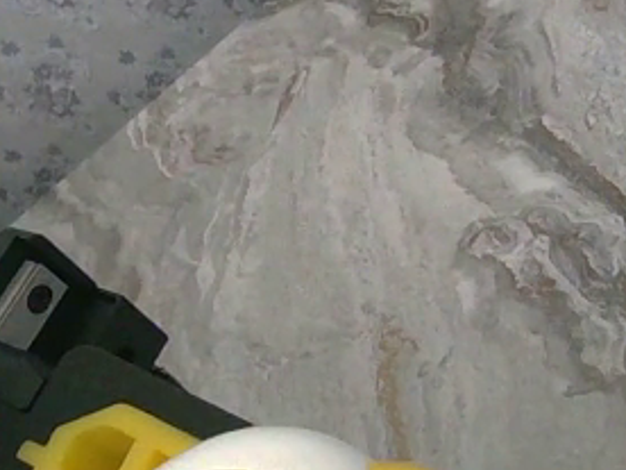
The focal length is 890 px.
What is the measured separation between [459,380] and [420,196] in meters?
0.106

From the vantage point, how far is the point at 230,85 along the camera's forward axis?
592mm

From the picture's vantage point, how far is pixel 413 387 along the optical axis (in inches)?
14.68

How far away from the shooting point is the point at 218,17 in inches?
26.92

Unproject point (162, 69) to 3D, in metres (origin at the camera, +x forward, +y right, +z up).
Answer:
(0.687, -0.118, 0.130)

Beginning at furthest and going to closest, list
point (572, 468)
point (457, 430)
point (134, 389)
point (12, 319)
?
point (457, 430)
point (572, 468)
point (12, 319)
point (134, 389)

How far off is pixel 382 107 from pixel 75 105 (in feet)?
0.943

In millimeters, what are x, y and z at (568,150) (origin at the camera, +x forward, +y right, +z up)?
(403, 116, 38)

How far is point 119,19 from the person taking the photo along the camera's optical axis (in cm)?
65.2

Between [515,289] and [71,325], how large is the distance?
0.759 feet

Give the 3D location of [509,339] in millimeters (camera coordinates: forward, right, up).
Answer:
(362, 79, -42)

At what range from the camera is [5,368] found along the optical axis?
0.156 m

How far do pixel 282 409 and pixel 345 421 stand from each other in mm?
35

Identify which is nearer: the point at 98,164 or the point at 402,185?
the point at 402,185

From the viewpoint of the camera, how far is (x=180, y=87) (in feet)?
2.053

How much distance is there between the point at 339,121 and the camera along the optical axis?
1.657 feet

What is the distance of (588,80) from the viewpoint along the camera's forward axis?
421mm

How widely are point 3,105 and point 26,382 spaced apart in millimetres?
542

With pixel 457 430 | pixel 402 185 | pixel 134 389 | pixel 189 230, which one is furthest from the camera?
pixel 189 230

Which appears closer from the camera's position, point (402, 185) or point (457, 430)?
point (457, 430)

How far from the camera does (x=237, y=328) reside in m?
0.451

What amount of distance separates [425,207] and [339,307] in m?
0.064
